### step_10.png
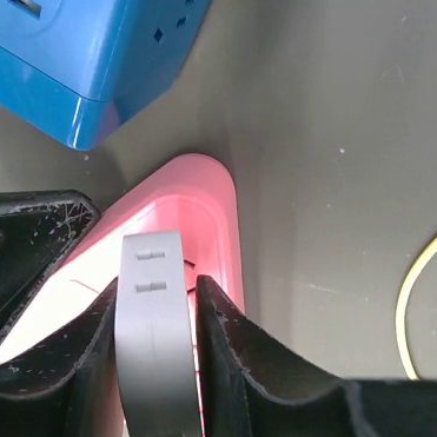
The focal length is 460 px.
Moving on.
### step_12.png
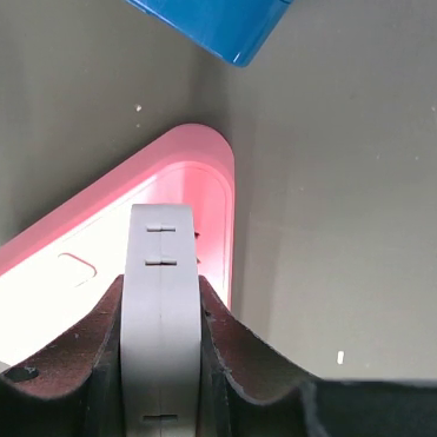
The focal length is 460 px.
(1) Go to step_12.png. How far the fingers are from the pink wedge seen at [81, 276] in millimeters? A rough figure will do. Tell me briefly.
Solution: The distance from the fingertips to the pink wedge seen at [81, 276] is 35 mm.
